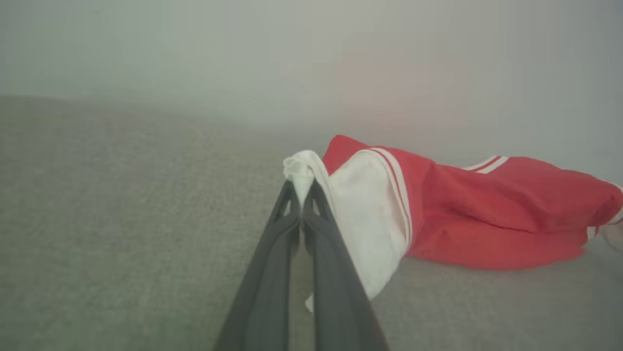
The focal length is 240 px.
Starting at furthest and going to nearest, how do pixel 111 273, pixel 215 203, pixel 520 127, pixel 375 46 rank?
pixel 520 127 → pixel 375 46 → pixel 215 203 → pixel 111 273

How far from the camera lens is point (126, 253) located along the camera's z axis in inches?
5.36

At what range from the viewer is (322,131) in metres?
0.38

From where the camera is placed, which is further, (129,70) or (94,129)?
(129,70)

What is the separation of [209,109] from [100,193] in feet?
0.77

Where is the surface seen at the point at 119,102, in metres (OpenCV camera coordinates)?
(-0.297, -0.104, 0.365)

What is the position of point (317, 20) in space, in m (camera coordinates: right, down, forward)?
(0.010, -0.176, 0.279)

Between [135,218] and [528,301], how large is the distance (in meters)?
0.31

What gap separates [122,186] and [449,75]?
379 mm

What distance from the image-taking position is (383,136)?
0.38 metres

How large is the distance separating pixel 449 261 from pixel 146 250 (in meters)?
0.22

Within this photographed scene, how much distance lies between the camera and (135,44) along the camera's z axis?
30.9cm

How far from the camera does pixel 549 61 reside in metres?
0.29

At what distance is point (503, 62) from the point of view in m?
0.29

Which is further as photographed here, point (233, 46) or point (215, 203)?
point (233, 46)

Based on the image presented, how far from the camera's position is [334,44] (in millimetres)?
295

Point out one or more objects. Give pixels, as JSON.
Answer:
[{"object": "red jersey T-shirt", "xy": [486, 220]}]

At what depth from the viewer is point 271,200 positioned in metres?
0.20
